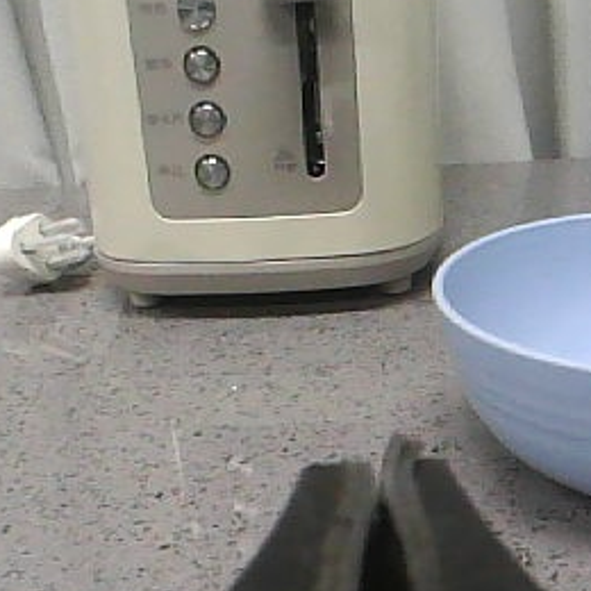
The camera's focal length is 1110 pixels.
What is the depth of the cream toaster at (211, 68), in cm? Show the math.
True span: about 14.1 cm
Edge pixels: (74, 76), (435, 57)
Span in the image = sqrt((435 - 74)^2 + (76 - 57)^2) = 361 px
Distance = focal length * true span / span in the image = 1110 * 14.1 / 361 = 43.4 cm
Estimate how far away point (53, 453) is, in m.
0.355
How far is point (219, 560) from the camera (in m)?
0.294
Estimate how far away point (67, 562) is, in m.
0.296
